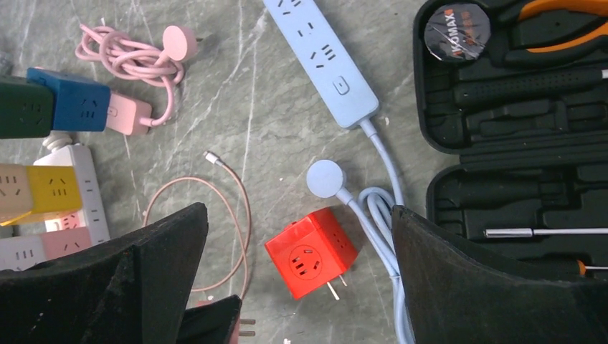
<question>Depth to the socket at x=349, y=97, please.</question>
<answer>roughly 299 millimetres</answer>
<question>Depth to the red cube plug at x=311, y=250, please.</question>
<answer>roughly 275 millimetres</answer>
<question>Is the red cube plug at x=311, y=250's width under 200 millimetres? True or false?</question>
<answer>true</answer>
